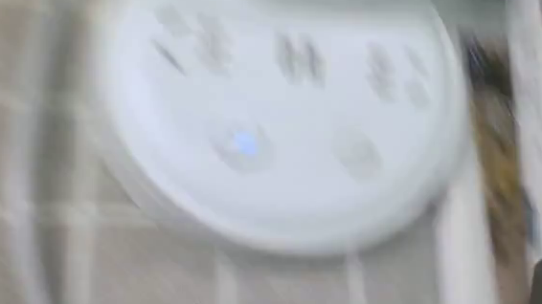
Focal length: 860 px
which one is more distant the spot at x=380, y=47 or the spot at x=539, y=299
The spot at x=380, y=47.

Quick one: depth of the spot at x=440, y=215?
About 32.6 centimetres.

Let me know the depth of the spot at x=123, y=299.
About 28.1 centimetres.

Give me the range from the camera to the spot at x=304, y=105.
About 28.9 centimetres.

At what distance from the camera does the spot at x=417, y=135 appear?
About 30.3 centimetres.

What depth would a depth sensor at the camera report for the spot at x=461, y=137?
About 33.5 centimetres.

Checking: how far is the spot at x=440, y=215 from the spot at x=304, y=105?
About 7.5 centimetres.

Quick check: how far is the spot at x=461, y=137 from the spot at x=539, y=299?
About 22.7 centimetres.

